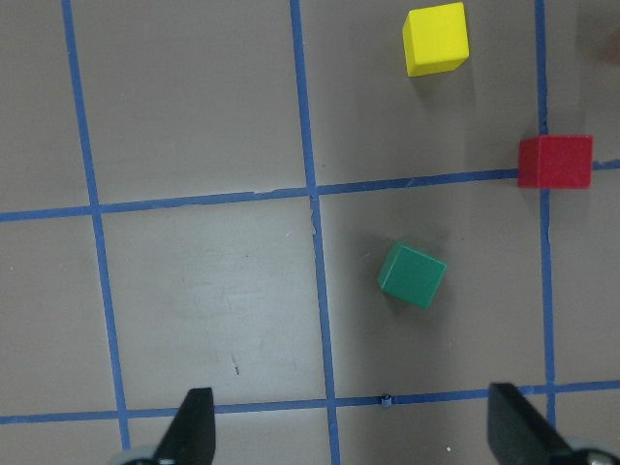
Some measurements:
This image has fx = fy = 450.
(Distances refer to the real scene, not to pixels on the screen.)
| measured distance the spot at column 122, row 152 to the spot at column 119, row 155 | 5 mm |
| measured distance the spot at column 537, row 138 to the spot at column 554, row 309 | 187 mm |
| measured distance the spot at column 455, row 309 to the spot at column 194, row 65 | 380 mm |
